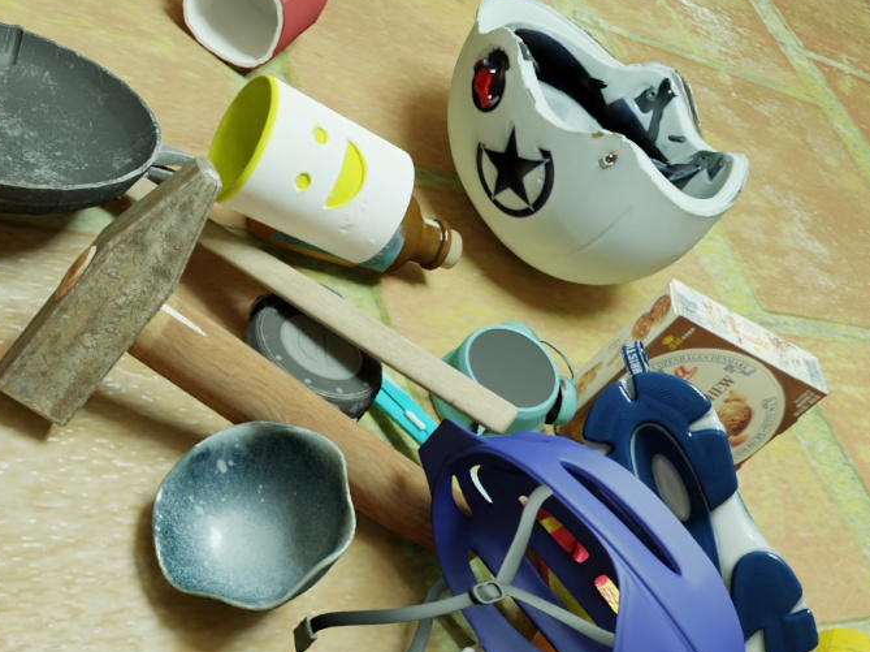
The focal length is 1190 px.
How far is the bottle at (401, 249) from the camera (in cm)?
85.7
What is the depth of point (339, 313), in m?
0.73
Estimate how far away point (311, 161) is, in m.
0.71
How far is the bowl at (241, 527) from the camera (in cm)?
64.2
